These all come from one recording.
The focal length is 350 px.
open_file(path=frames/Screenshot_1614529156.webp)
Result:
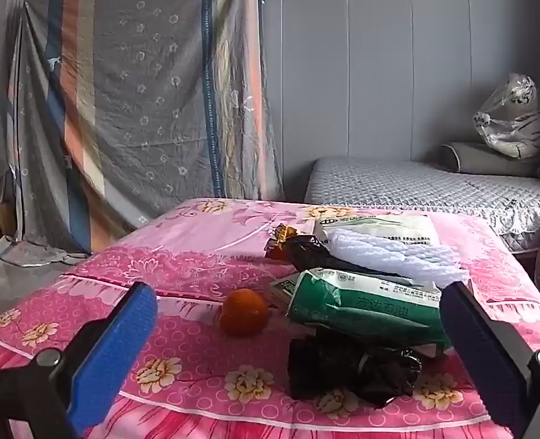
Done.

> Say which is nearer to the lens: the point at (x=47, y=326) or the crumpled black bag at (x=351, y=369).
The crumpled black bag at (x=351, y=369)
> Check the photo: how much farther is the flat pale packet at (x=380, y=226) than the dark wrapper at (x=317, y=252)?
Roughly 0.062 m
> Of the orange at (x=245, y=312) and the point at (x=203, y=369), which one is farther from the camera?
The orange at (x=245, y=312)
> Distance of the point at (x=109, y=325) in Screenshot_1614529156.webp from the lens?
Roughly 0.091 m
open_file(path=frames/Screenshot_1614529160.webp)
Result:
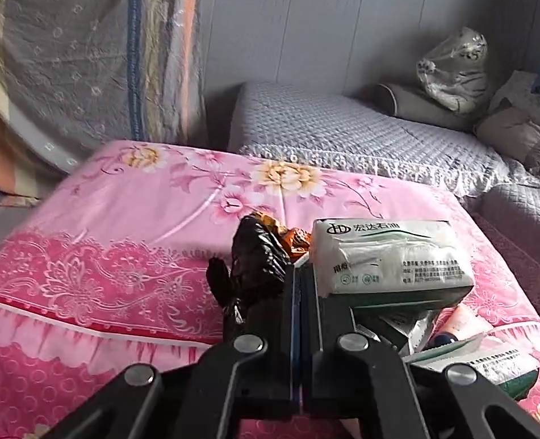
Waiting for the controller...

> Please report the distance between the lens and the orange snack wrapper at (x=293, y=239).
Roughly 0.397 m
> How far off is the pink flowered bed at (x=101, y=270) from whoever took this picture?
Roughly 0.356 m
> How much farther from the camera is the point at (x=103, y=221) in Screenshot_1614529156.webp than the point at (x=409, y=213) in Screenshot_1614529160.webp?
1.235 m
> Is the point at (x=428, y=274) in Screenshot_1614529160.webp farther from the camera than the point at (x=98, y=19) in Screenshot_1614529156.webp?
No
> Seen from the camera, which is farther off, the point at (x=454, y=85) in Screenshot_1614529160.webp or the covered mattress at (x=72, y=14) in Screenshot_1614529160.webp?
The point at (x=454, y=85) in Screenshot_1614529160.webp
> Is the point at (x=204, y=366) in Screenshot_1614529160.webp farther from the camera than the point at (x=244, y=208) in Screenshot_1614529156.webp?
No
